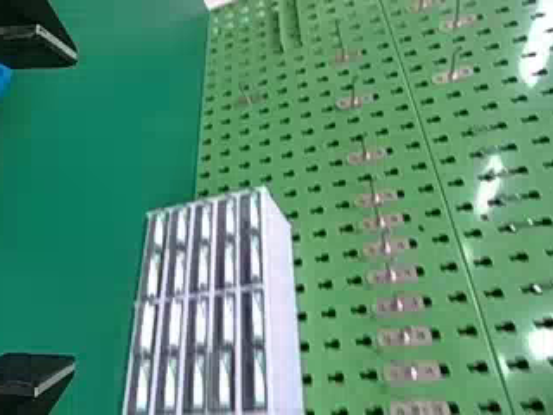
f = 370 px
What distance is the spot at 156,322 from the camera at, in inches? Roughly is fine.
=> 21 inches.
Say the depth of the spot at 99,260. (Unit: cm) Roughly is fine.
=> 52 centimeters.
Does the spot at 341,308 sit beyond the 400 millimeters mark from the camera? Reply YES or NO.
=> YES.
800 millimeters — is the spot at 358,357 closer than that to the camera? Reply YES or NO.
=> YES.
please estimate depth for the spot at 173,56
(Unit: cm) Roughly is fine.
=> 88 centimeters.
